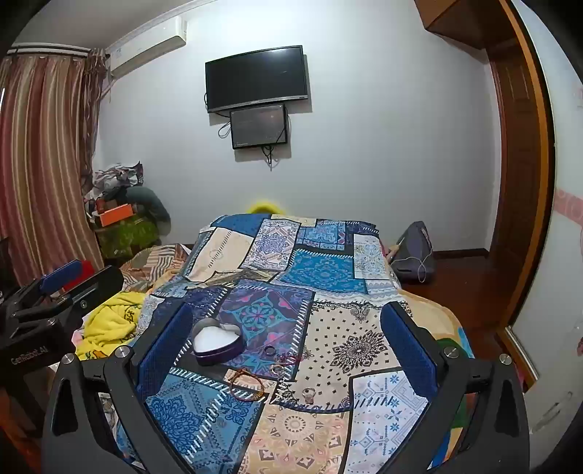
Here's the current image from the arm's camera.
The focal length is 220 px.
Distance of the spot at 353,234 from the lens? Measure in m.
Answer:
About 0.88m.
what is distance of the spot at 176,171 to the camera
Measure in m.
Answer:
Depth: 1.61m.
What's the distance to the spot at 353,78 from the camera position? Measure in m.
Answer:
It's about 1.21m away.
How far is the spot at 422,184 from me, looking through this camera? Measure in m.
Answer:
Roughly 1.43m from the viewpoint.
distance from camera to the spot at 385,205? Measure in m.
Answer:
The spot at 385,205 sits about 1.54m away.
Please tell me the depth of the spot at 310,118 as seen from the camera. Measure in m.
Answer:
I'd estimate 1.37m.
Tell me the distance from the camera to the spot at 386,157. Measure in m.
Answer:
Close to 1.40m.
